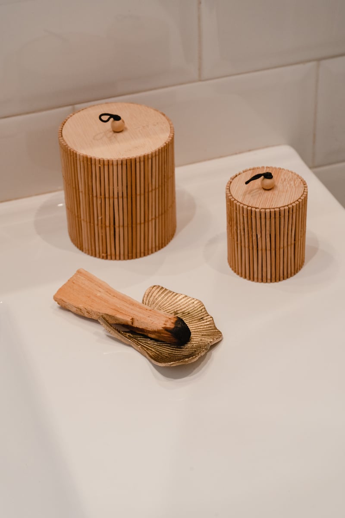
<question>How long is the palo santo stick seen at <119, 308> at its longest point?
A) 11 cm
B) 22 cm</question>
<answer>A</answer>
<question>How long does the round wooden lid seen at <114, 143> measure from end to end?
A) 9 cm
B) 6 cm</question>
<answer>A</answer>
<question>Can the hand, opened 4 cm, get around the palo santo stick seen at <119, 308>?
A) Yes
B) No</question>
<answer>A</answer>
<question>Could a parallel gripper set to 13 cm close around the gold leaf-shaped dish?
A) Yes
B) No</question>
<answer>A</answer>
